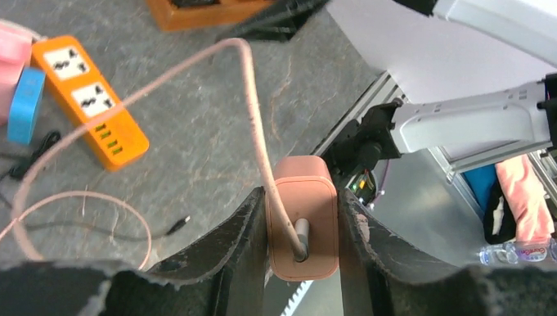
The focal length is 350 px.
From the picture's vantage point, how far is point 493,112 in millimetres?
416

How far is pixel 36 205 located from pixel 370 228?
1.310ft

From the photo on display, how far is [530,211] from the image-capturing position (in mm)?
766

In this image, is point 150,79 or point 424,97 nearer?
point 150,79

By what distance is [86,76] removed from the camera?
0.419 meters

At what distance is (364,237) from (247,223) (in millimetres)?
34

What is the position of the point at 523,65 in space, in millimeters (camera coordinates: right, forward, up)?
(475, 640, 180)

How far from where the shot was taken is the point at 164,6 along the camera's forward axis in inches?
19.38

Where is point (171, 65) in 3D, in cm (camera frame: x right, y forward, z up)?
(-15.3, 51.7, 13.3)

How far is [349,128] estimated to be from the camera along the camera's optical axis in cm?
67.0

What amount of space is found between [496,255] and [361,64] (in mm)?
547

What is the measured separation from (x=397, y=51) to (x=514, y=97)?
1.305ft

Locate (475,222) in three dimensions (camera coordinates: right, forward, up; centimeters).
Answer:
(49.0, 84.2, -16.0)

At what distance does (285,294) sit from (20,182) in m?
0.430

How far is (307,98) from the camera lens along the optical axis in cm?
64.7

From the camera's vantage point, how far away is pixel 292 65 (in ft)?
2.140

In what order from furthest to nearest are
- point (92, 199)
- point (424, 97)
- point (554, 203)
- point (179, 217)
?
point (554, 203) → point (424, 97) → point (179, 217) → point (92, 199)

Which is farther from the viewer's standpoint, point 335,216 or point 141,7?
point 141,7

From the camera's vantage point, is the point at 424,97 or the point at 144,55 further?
the point at 424,97

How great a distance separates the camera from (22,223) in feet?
1.231

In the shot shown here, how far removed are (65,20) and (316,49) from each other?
1.386 ft

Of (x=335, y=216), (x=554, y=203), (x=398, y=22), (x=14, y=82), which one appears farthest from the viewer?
(x=554, y=203)

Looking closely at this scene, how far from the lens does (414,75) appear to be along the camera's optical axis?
2.590 ft
